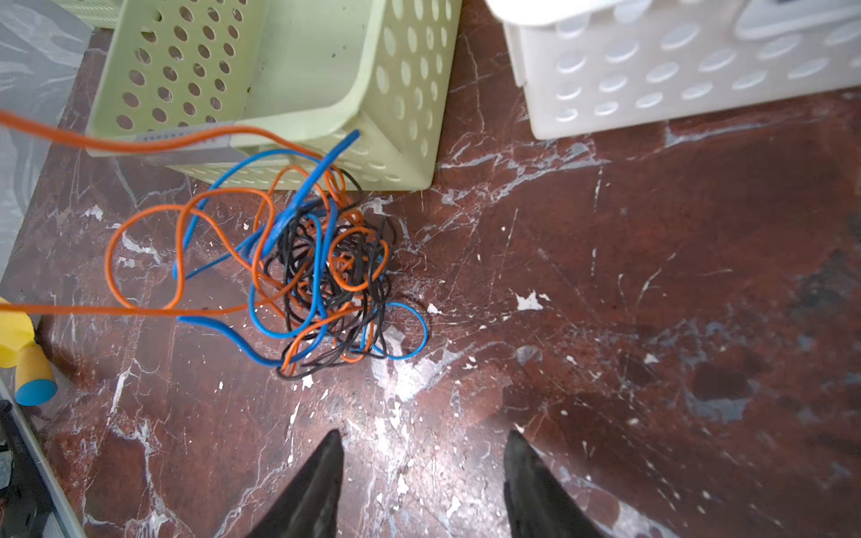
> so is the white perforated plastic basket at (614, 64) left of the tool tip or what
No
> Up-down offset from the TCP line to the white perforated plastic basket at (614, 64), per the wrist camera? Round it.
Up by 10 centimeters
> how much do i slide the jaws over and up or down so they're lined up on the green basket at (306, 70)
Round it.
Left by 8 centimeters, up by 11 centimeters
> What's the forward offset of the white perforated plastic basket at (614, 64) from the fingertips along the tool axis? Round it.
Roughly 6 centimeters
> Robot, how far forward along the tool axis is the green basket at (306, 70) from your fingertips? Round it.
Roughly 22 centimeters
